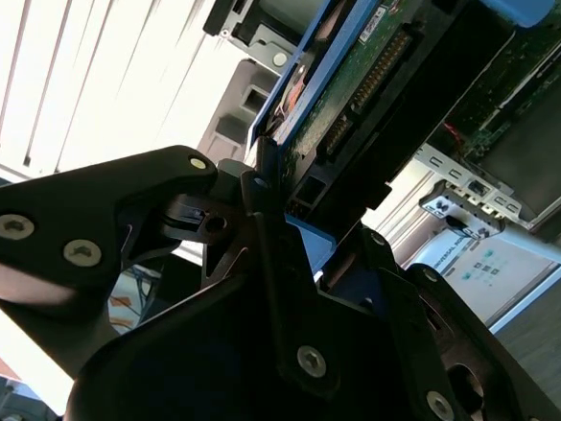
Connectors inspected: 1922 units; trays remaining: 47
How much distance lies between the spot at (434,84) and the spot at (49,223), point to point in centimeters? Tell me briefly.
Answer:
That's roughly 10.1 cm.
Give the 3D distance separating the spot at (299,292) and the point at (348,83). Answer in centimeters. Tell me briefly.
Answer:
It's about 7.1 cm.
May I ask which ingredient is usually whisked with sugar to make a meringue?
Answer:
Egg whites
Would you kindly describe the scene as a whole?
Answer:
A black robotic gripper with visible screws fills the lower part of the view, reaching towards electronic hardware. Beyond it are a green circuit board, blue plastic parts and a black connector. A pale ribbed surface is at the upper left, and more metal and electronic parts are on the right.
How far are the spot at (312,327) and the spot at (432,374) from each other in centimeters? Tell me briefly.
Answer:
Roughly 2.8 cm in a straight line.
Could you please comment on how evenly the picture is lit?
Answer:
The lighting is uneven, with very bright pale areas on the left and deep shadows on the black parts.
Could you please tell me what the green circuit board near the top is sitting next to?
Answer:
A blue frame
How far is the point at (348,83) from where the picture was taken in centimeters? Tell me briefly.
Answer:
11.9 cm, roughly.
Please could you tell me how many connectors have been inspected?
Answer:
1922 units
